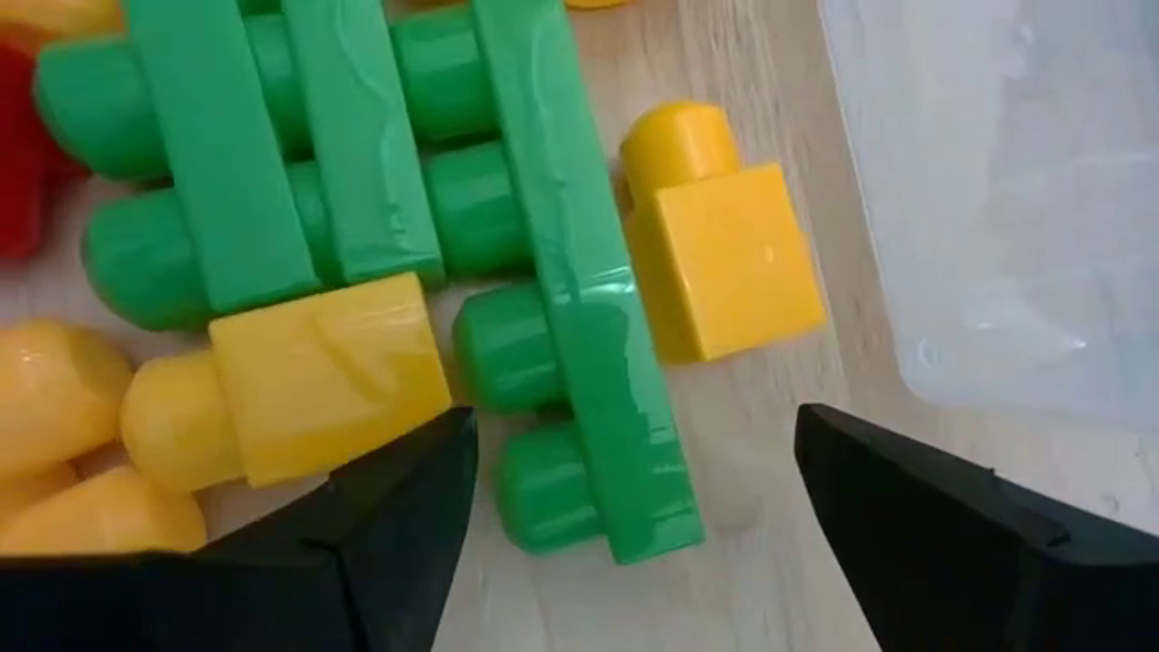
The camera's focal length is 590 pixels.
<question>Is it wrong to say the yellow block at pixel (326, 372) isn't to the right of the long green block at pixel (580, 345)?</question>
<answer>no</answer>
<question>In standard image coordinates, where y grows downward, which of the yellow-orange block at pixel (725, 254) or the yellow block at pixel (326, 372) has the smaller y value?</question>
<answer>the yellow-orange block</answer>
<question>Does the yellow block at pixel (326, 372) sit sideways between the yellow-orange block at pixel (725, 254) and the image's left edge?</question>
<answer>yes</answer>
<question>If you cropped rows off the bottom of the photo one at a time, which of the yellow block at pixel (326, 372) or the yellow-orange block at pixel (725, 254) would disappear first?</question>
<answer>the yellow block</answer>
